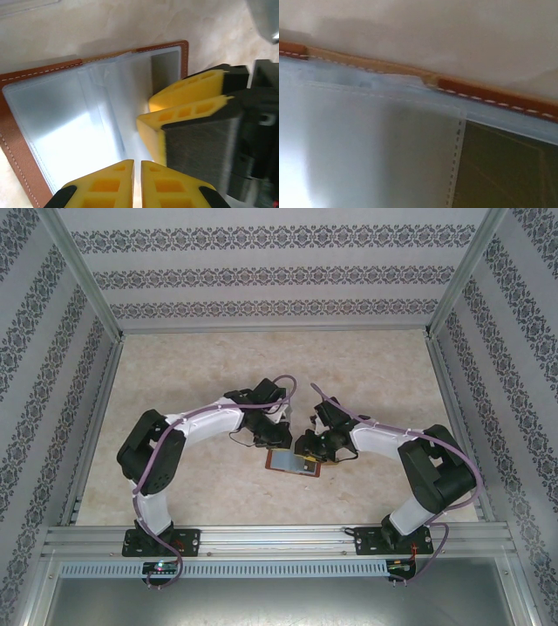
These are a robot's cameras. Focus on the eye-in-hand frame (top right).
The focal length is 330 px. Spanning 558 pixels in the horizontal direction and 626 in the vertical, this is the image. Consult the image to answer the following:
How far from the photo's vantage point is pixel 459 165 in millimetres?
84

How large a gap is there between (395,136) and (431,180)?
1.6cm

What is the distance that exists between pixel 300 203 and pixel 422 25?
88 millimetres

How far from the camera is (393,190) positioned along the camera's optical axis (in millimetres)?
96

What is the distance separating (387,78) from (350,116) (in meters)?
0.020

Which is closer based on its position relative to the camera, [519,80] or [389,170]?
[519,80]

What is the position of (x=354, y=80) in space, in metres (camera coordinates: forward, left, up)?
(0.094, 0.019, 0.007)

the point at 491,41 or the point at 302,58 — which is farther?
the point at 302,58

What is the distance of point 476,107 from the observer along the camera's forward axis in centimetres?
7.8

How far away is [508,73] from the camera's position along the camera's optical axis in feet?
0.245

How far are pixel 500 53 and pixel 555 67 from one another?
0.037ft

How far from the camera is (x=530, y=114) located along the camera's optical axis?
73 mm

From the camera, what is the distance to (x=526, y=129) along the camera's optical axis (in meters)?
0.073

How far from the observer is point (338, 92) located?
98 mm

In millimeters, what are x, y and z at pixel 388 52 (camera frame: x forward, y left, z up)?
(87, 8, 14)

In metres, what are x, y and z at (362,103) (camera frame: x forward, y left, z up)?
(0.095, 0.017, 0.000)

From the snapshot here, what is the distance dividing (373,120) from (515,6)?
48 millimetres

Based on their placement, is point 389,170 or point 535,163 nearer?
point 535,163

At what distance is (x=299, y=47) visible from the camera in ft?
0.326

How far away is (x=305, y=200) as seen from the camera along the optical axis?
0.396 feet
